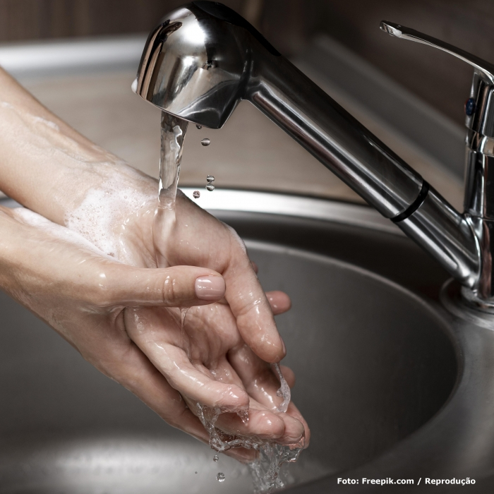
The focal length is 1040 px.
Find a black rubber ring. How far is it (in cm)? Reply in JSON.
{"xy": [413, 204], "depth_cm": 64.9}
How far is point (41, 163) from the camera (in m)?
0.75
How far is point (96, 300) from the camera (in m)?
0.61
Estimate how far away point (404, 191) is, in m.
0.64
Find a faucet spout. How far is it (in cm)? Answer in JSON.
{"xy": [310, 116], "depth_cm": 60.8}
